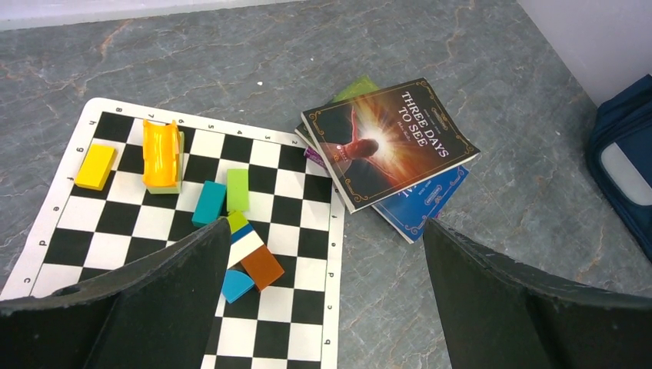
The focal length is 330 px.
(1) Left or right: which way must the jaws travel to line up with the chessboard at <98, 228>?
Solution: left
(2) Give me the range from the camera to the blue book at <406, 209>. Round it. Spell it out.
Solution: forty-two centimetres
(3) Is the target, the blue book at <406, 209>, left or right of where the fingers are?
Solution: right
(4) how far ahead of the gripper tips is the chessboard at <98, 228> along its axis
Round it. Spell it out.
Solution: eleven centimetres
